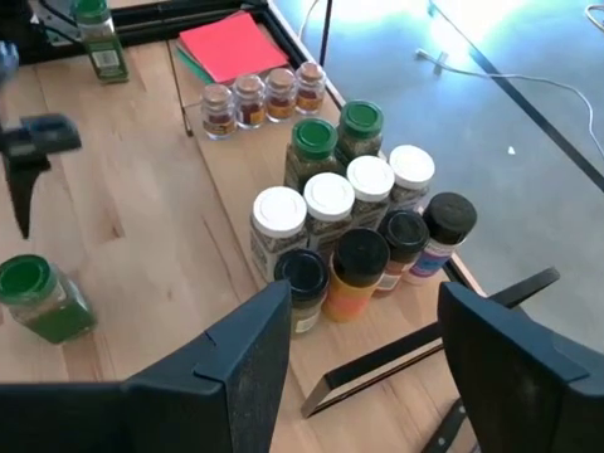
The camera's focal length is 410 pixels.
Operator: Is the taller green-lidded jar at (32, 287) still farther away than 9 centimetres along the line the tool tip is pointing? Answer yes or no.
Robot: yes
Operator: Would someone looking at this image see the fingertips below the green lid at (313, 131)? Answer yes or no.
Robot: Yes.
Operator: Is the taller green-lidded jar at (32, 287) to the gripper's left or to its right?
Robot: To center on the taller green-lidded jar at (32, 287), the arm must translate left.
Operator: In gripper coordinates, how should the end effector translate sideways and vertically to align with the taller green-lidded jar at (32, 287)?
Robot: The in-plane displacement from the gripper axis to the taller green-lidded jar at (32, 287) amounts to 0.254 metres left and 0.106 metres down.
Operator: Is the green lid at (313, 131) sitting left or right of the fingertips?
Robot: To center on the green lid at (313, 131), the arm must translate left.
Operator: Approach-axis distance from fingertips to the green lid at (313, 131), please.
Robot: In the gripper's forward direction, the gap from the tips to the green lid at (313, 131) measures 0.304 metres.
